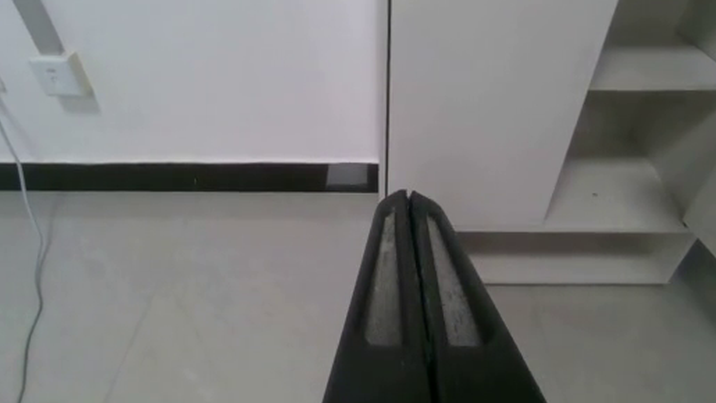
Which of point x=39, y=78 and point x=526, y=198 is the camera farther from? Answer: Point x=39, y=78
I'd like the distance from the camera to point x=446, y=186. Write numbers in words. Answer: Sixty-six centimetres
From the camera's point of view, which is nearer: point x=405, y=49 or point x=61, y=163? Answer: Point x=405, y=49
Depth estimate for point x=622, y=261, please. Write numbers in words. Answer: Eighty-two centimetres
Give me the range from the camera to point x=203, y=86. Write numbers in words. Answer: Eighty-six centimetres
